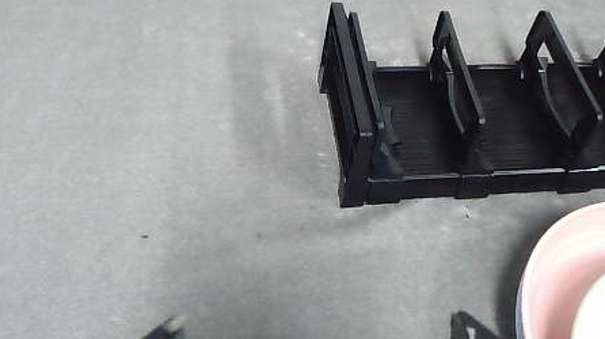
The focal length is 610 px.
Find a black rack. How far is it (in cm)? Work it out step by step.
Position in the image: (527, 130)
Edge pixels: (530, 29), (530, 191)
Apparent size = 191 - 29 = 162 px
True size: about 12.4 cm
Distance from the camera = focal length * true size / apparent size = 610 * 12.4 / 162 = 46.7 cm
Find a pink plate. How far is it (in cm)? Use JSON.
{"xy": [567, 267], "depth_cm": 41.2}
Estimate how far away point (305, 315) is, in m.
0.375
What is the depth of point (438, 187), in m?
0.426
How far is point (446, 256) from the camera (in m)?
0.409
